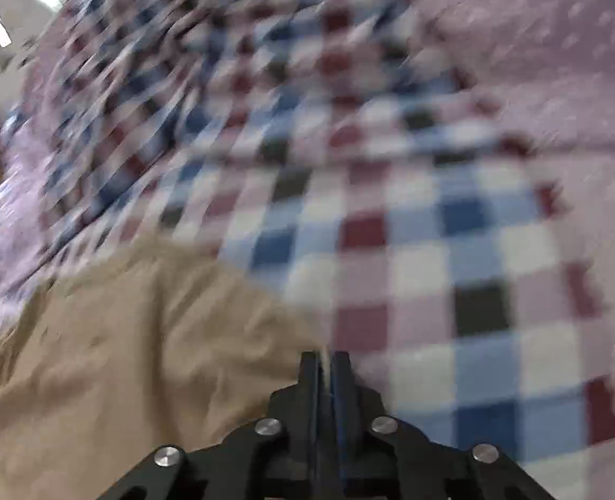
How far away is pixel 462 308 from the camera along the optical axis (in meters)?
0.117

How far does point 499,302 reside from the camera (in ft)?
0.364

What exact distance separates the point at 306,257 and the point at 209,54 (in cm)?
24.9

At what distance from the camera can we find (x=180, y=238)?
0.210 m

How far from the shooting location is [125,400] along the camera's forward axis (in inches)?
5.31

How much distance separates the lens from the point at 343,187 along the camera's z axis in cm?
18.4

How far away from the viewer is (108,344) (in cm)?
16.2

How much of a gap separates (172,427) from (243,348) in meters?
0.051

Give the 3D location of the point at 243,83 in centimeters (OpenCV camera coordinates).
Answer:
(-5.7, -14.7, 26.0)

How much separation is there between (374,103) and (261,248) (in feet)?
0.432

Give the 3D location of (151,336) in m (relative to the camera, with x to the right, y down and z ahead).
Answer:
(-0.081, 0.043, 0.152)

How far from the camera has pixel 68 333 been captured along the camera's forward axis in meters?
0.189

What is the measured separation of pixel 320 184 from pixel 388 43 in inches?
5.15

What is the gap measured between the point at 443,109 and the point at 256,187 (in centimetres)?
13.5

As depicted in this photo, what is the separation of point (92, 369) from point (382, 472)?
176mm

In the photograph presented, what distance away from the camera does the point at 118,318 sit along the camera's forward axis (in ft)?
0.564

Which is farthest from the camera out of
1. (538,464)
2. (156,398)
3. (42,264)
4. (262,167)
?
(42,264)

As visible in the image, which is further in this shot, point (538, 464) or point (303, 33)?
point (303, 33)

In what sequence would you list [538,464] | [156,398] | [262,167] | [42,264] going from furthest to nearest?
1. [42,264]
2. [262,167]
3. [156,398]
4. [538,464]

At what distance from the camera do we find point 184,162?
27.1cm

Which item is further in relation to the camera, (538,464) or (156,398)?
(156,398)

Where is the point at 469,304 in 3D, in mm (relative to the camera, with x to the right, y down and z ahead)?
(64, 20, 116)

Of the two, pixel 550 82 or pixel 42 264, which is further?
pixel 42 264
